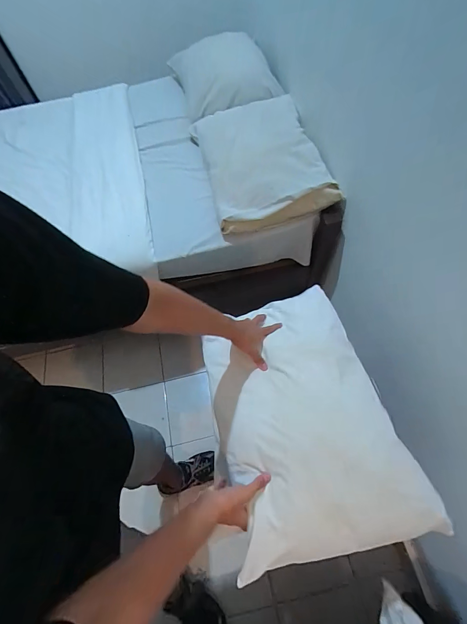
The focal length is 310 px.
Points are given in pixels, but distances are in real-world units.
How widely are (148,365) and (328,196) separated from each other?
1.292 meters

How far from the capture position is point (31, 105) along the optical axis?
1675 millimetres

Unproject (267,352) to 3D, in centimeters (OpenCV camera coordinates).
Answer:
(8.4, 10.2, 78.0)

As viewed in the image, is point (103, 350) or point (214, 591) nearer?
point (214, 591)

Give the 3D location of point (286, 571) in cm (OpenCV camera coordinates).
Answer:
(20.7, 100.3, 121.1)

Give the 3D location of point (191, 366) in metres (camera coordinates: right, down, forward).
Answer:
(-0.236, 0.306, 1.757)

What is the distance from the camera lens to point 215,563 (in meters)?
1.213

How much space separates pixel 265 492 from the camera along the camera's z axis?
24.54 inches

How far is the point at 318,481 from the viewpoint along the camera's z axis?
605 mm

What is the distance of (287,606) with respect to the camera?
45.06 inches

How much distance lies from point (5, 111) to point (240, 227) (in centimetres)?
167.7

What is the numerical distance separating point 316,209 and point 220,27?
1064 millimetres

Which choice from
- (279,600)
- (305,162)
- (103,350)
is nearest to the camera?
(305,162)

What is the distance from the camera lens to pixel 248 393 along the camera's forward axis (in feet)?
2.370

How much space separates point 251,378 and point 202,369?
833 millimetres

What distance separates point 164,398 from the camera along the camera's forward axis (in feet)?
4.848

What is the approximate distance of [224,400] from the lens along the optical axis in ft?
2.461

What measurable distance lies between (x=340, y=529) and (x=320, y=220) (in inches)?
34.74

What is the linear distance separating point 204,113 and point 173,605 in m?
1.866

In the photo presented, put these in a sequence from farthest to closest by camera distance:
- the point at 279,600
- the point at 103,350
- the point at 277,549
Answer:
the point at 103,350 → the point at 279,600 → the point at 277,549

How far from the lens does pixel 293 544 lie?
59.6 cm

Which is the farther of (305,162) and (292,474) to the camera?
(305,162)

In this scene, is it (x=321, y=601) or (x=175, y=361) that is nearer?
(x=321, y=601)
